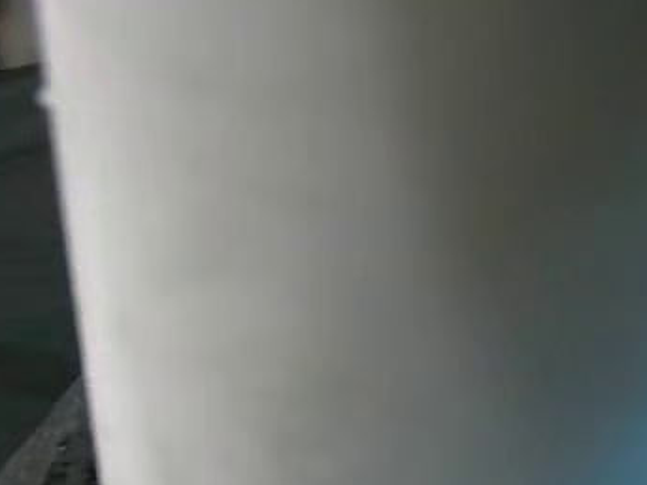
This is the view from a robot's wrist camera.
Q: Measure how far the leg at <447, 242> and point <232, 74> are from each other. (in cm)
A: About 1.8 cm
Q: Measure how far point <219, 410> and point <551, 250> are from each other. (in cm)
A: About 2.9 cm
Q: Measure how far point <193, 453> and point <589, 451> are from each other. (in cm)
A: About 3.2 cm
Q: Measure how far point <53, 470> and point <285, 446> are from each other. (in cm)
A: About 2.5 cm
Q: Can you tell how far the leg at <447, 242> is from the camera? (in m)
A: About 0.050 m
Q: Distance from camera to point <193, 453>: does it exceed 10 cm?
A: No
